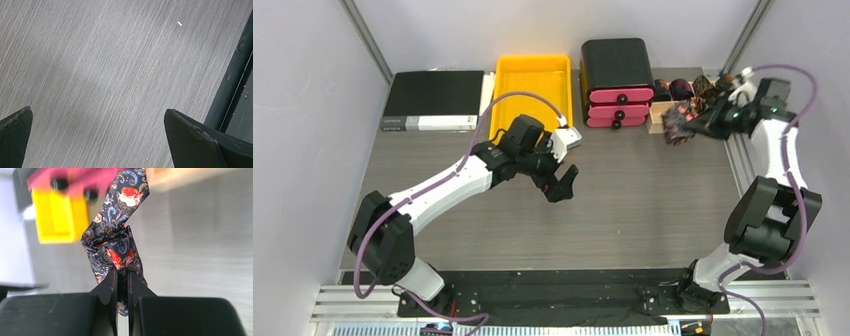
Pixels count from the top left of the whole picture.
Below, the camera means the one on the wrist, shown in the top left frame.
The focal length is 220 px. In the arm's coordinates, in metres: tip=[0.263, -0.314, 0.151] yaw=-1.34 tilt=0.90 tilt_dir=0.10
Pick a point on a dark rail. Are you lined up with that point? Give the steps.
Dark rail: pixel (250, 55)
Going straight down, the gripper lands at: (84, 99)
Offset right in the image ≈ 0.258 m
Offset up in the image ≈ 0.065 m
Image right, in the arm's axes = (cos(yaw), sin(yaw)) = (cos(-1.34), sin(-1.34)) = (0.229, -0.973)
Image up, in the arm's axes = (-sin(yaw), cos(yaw)) = (0.973, 0.229)
Move = offset right * image right + offset up * image up = 0.258 * (0.229, -0.973) + 0.065 * (0.973, 0.229) = (0.122, -0.236) m
New position = tip + move = (0.263, -0.314) + (0.122, -0.236) = (0.385, -0.550) m
Length of the move = sqrt(0.122^2 + (-0.236)^2) = 0.266 m
Lined up (within 0.02 m)? 0.266 >= 0.02, so no
